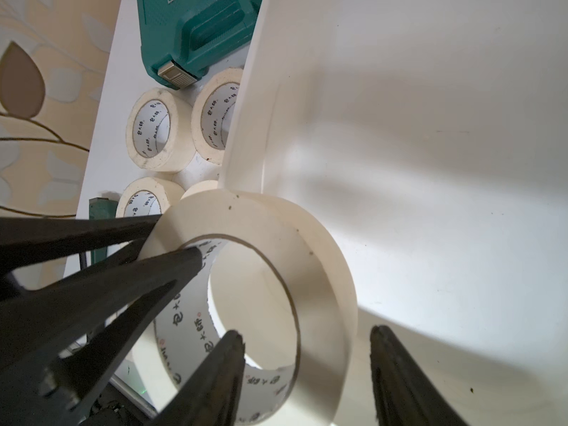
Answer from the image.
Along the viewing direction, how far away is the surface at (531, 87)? 19 centimeters.
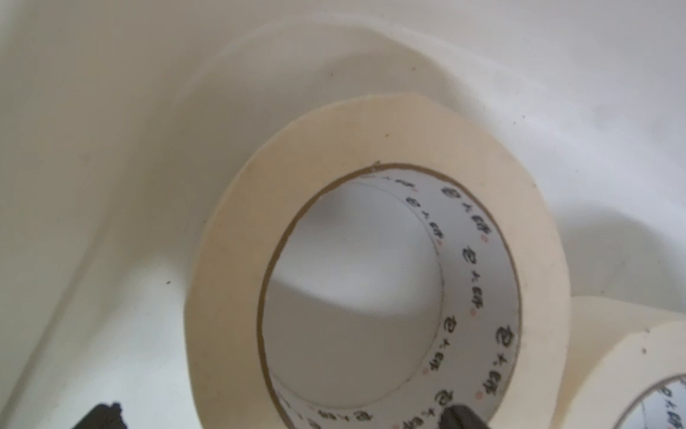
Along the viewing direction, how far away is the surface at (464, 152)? 12 centimeters.
